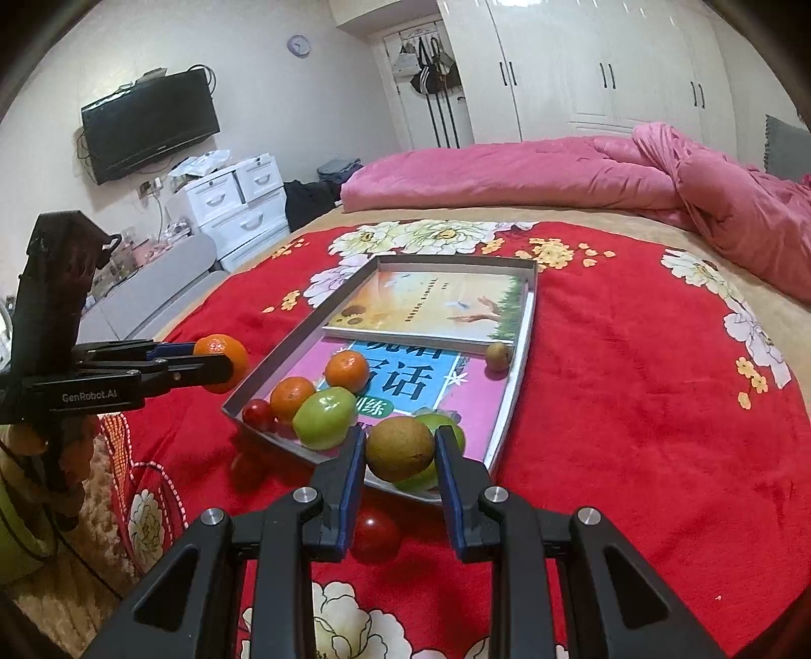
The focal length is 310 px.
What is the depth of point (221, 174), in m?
1.129
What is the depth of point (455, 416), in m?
0.227
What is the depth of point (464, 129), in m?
2.558
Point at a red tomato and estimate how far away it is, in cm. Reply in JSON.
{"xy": [375, 545], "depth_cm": 15.4}
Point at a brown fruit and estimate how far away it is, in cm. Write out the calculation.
Location: (401, 442)
Edges: (400, 416), (400, 480)
Apparent size = 480 - 416 = 64 px
True size ≈ 2.4 cm
Depth = focal length · true size / apparent size = 310 · 2.4 / 64 = 11.6 cm
